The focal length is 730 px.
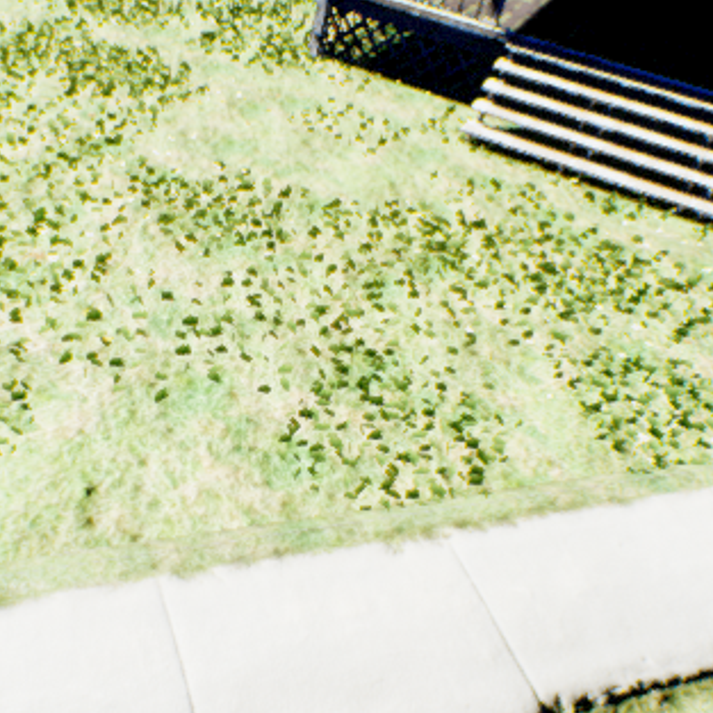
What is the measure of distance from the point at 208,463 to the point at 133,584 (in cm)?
109

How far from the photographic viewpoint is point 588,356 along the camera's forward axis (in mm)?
6778

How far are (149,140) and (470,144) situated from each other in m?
4.38

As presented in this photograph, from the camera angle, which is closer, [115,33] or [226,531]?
[226,531]

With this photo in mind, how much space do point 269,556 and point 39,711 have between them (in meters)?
1.46

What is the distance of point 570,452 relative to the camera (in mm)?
5685

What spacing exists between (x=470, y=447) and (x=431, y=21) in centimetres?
795

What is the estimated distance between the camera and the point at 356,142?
31.1ft

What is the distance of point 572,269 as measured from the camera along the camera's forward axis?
26.5 feet

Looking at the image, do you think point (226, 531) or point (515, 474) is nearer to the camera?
point (226, 531)

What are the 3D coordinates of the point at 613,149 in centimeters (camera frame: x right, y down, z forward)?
(319, -261, 1019)

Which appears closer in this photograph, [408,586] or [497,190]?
[408,586]

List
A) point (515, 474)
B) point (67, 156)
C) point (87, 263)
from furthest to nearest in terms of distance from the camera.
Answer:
1. point (67, 156)
2. point (87, 263)
3. point (515, 474)

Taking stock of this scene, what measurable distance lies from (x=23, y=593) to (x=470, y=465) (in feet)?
10.2

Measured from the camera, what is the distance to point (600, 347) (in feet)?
22.7

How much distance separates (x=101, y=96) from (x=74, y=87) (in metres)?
0.34

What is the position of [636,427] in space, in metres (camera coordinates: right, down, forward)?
(2.15, 0.58, 6.15)

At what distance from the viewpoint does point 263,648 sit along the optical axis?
361 cm

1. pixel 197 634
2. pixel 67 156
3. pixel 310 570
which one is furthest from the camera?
pixel 67 156

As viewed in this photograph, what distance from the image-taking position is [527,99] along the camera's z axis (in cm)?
1039

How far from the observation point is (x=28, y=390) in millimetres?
4679

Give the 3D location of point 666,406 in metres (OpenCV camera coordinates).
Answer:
(2.49, 0.44, 6.48)

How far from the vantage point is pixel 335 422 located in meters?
5.25
